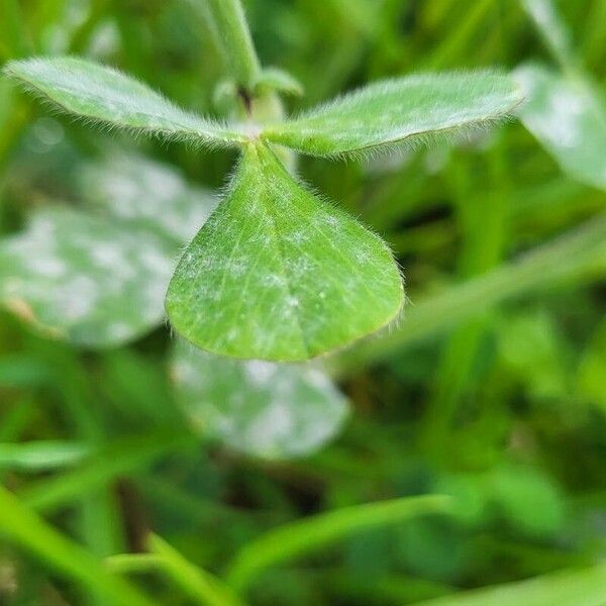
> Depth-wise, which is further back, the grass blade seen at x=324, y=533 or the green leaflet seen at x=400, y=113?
grass blade
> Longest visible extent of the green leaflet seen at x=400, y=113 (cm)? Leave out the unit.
1.9
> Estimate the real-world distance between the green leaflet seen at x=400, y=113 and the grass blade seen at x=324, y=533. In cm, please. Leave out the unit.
4.1
